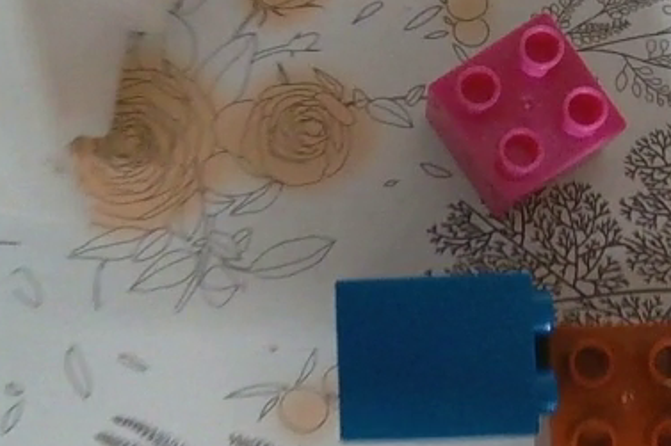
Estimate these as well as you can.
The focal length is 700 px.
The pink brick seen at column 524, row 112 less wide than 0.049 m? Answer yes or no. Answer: Yes.
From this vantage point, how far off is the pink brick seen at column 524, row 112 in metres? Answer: 0.15
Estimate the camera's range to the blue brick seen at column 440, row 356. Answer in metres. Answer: 0.13
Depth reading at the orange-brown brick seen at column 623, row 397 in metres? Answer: 0.14
